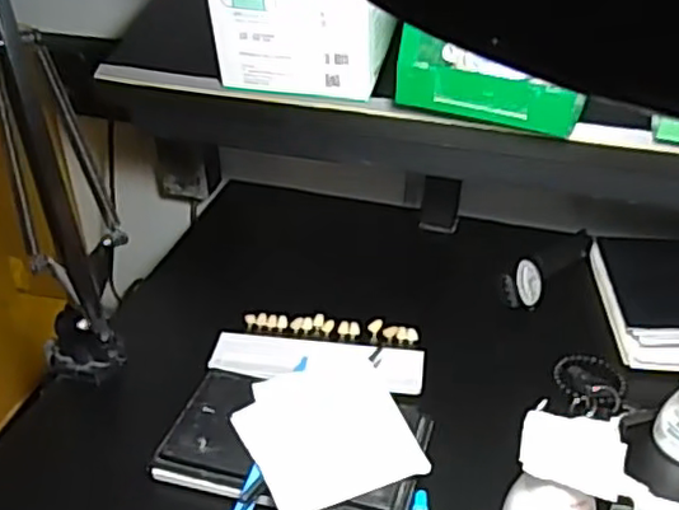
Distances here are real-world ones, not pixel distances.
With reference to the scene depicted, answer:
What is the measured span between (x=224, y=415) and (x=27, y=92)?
0.222 metres

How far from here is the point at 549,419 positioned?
0.423 meters

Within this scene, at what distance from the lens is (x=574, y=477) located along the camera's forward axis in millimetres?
393

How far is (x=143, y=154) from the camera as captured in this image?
2.606 ft

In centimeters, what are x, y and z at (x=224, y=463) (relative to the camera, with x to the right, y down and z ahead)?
(-7.0, 12.7, 45.5)

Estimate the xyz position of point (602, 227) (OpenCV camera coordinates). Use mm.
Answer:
(231, -21, 701)

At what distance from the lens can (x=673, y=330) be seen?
1.845ft

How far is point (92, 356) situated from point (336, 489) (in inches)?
8.50

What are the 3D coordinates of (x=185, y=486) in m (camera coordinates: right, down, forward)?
(-0.092, 0.139, 0.446)

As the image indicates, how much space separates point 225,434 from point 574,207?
42.2cm

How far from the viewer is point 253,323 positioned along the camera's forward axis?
0.592m

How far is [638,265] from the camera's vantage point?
2.097 feet

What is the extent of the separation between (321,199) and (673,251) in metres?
0.319

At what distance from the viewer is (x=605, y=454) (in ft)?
1.321

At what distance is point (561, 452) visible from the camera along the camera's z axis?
403 mm

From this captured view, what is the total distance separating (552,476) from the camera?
0.394 meters
